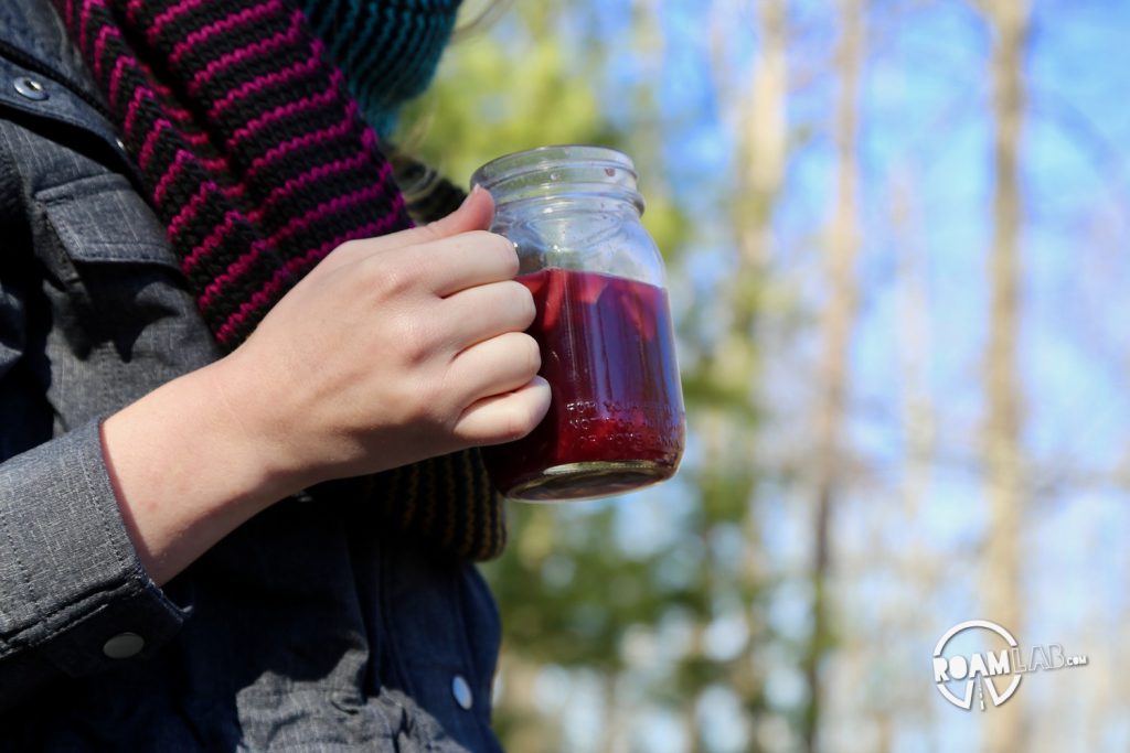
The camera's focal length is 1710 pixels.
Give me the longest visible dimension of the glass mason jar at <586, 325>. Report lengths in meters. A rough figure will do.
0.14 m
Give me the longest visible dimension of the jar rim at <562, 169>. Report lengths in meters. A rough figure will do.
0.07 m
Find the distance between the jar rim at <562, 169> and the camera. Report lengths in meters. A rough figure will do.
0.70 m
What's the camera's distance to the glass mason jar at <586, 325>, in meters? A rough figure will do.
0.66 m
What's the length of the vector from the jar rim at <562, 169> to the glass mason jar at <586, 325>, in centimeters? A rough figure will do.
8 cm
